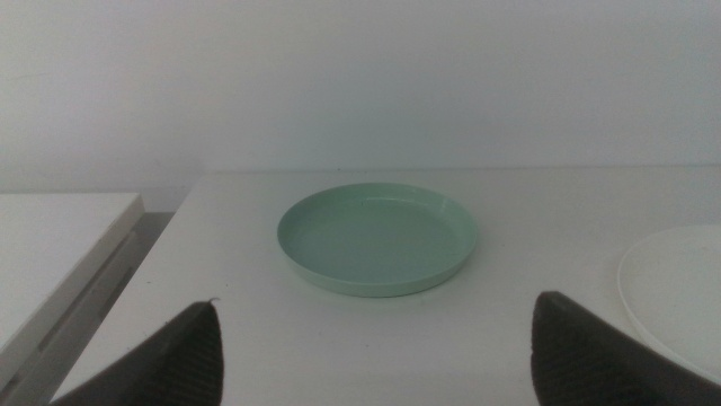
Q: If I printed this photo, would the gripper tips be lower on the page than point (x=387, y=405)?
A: Nope
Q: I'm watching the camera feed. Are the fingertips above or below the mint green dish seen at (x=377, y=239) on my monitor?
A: Below
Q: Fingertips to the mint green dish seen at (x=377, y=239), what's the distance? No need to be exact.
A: Roughly 14 inches
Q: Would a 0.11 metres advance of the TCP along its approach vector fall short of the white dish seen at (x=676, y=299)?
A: Yep
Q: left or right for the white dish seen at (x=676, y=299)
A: Right
